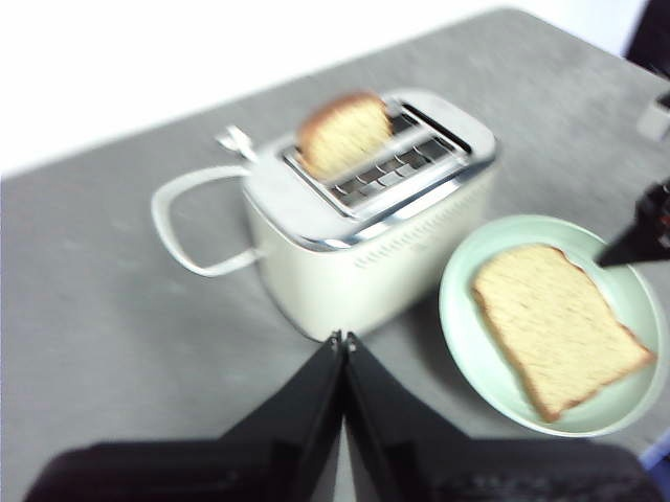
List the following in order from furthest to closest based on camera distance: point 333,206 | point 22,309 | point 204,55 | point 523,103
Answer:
point 523,103, point 204,55, point 22,309, point 333,206

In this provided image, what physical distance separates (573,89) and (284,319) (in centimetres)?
69.5

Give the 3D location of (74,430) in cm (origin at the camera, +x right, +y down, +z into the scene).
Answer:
(-26.6, 17.8, 47.4)

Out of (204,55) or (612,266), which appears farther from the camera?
(204,55)

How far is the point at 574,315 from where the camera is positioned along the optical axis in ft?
1.459

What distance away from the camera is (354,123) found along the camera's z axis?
0.460 meters

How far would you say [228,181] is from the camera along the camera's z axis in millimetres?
716

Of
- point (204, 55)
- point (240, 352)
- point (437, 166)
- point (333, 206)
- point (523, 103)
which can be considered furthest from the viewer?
point (523, 103)

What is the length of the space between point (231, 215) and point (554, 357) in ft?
1.467

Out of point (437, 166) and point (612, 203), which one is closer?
point (437, 166)

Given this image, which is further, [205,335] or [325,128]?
[205,335]

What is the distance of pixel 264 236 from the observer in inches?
18.36

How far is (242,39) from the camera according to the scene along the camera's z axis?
80.3 centimetres

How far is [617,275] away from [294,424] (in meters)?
0.470

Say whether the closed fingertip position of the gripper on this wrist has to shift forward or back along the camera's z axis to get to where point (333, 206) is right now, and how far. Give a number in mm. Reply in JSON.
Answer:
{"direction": "forward", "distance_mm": 289}

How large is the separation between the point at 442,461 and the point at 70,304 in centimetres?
61.9

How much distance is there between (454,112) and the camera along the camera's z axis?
51.6cm

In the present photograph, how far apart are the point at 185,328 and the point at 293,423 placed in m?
0.501

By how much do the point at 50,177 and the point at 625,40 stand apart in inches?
67.81

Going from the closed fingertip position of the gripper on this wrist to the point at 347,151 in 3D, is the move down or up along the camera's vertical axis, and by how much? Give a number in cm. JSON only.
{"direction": "up", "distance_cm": 12.7}

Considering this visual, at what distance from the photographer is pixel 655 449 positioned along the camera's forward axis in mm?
455

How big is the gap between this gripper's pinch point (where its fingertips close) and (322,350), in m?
0.017

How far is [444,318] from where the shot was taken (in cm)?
43.3

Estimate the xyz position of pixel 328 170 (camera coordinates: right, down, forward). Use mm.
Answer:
(-14, -78, 459)

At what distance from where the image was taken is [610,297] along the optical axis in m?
0.464

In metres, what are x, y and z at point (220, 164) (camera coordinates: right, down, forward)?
(-0.191, -0.135, 0.741)

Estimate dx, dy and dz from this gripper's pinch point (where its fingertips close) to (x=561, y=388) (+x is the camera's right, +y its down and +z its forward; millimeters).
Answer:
(191, 93, 285)
